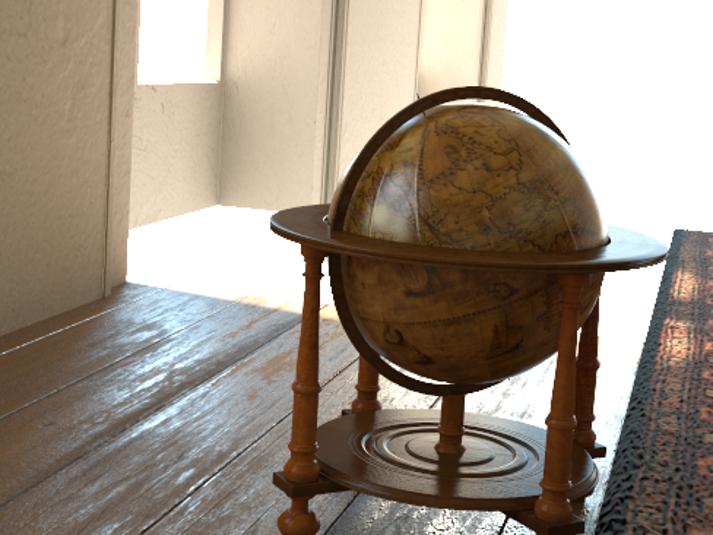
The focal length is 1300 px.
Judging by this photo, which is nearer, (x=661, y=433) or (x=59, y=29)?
(x=661, y=433)

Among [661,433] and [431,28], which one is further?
[431,28]

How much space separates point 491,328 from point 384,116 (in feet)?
32.6

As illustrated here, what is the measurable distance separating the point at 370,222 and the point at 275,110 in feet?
26.0

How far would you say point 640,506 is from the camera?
14.9 ft

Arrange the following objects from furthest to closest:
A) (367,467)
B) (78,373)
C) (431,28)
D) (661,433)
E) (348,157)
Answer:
(431,28), (348,157), (78,373), (661,433), (367,467)

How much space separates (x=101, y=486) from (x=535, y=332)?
1.61 meters

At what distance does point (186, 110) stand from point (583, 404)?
7.06m

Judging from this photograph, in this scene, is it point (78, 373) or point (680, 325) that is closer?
point (78, 373)

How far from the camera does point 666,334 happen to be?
7.44 m

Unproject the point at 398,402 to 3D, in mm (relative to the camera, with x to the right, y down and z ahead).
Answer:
(184, 596, 5759)

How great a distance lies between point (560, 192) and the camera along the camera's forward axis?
387cm

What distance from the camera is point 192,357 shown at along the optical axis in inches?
248

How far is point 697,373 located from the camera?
6531mm

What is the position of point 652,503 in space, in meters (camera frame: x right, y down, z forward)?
(1.04, 0.82, 4.59)

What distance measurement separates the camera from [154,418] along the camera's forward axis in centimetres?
526

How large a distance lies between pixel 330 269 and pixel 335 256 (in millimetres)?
43

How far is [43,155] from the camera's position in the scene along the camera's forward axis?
21.9ft

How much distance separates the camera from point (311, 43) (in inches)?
452

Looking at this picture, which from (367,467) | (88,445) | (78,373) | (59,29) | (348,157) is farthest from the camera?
(348,157)

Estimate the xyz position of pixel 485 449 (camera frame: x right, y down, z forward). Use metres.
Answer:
(0.43, 0.61, 4.36)

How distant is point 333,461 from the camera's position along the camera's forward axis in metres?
4.13

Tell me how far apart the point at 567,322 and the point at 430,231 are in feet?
1.55
